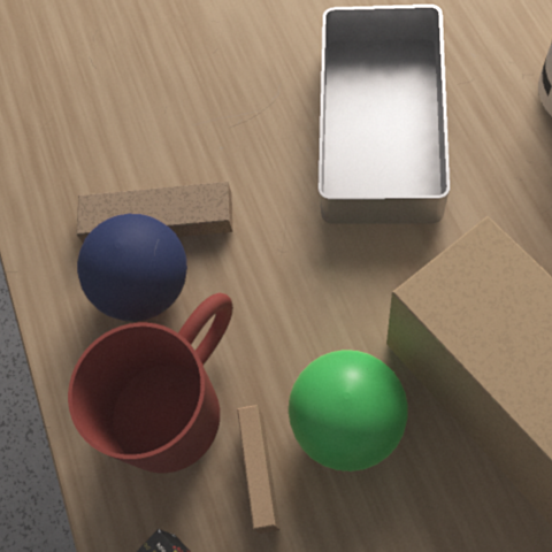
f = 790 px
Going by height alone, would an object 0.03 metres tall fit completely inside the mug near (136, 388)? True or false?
true
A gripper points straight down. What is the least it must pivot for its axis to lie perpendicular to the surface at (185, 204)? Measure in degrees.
0°
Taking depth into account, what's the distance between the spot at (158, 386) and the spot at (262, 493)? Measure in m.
0.10 metres
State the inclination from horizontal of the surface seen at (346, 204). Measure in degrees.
89°
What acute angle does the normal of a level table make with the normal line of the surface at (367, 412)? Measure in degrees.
24°
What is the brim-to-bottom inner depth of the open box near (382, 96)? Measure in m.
0.03 metres
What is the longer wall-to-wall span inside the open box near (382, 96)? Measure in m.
0.15 metres
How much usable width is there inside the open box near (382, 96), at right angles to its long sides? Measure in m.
0.08 metres
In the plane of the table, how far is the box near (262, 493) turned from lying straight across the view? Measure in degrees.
81°
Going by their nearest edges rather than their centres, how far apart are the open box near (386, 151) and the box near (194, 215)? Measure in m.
0.06 metres
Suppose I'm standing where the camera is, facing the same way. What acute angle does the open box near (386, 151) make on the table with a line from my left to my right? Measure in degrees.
88°
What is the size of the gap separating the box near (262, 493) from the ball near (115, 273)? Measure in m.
0.08 metres
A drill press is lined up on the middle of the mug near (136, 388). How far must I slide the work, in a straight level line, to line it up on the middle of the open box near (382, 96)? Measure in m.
0.25 metres
